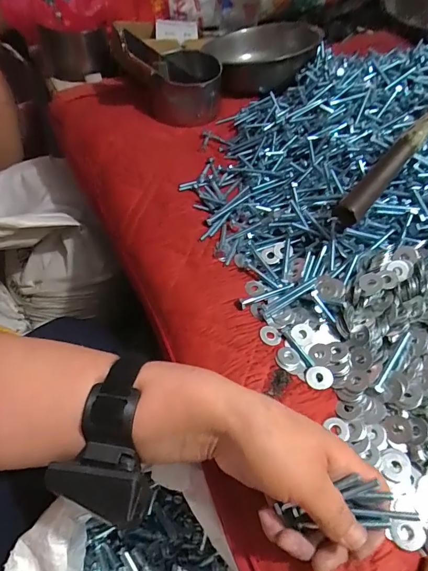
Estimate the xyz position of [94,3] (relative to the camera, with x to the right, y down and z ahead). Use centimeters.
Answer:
(-24.0, -56.7, 77.3)

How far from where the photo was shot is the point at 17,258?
768mm

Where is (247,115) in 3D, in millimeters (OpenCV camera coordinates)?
(58, -290, 656)

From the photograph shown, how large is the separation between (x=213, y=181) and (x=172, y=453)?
382 millimetres

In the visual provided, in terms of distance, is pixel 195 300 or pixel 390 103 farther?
pixel 390 103

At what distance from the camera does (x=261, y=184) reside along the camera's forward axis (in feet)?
1.72

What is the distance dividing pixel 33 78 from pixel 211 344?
0.83 metres

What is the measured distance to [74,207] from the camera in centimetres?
73.7

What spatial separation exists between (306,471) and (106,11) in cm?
93.7

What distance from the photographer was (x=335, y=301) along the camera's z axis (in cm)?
37.9

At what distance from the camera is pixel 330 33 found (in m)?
0.96

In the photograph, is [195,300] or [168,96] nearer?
[195,300]

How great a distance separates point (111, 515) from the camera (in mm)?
239

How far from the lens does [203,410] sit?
253 millimetres

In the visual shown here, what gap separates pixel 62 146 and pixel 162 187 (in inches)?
18.39

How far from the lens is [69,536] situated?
1.051ft

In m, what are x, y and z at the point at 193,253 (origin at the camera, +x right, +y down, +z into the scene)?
(-0.024, -0.037, 0.441)

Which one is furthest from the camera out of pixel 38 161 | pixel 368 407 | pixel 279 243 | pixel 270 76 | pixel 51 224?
pixel 38 161

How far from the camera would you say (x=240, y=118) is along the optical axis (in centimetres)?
65.8

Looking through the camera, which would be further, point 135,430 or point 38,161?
point 38,161

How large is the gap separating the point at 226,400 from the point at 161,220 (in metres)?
0.29

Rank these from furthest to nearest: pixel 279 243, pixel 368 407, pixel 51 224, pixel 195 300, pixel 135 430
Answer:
pixel 51 224 > pixel 279 243 > pixel 195 300 > pixel 368 407 > pixel 135 430

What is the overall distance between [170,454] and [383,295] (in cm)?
24.2
